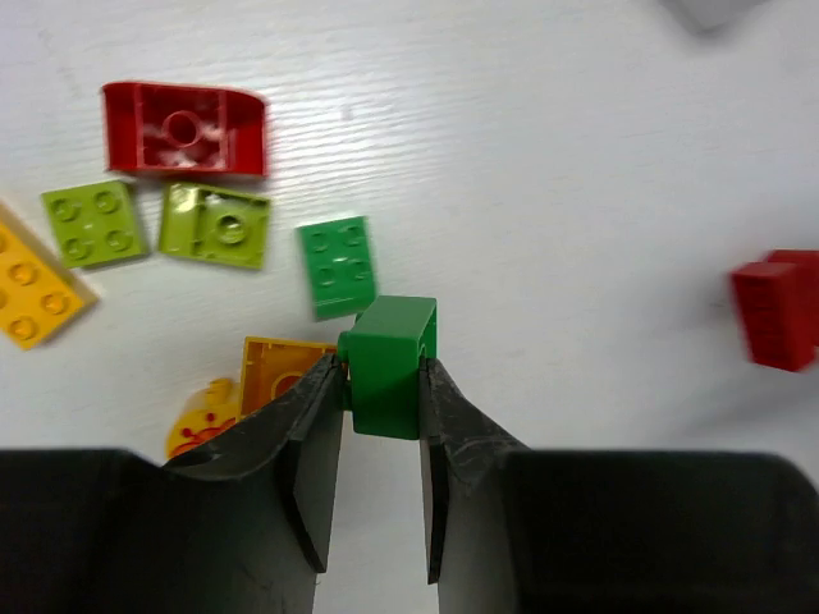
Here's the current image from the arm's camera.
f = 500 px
Query: Scanning the photo from top to bottom, which of the green brick @ (95, 224) or the red lego @ (166, 128) would you reach first?
Options: the red lego | the green brick
Result: the red lego
Query: If arms enter from the left and right edges of the photo and the nearer arm always does the grasp, should the left arm take the green brick @ (95, 224)?
Options: yes | no
Result: yes
Query: If you push the red lego @ (166, 128) toward the centre of the photo, on which side of it are you, left or right?
Options: left | right
Result: left
Query: Viewed upside down, would the green brick @ (95, 224) look lower in the photo than the red lego @ (166, 128)?
Options: yes | no
Result: no
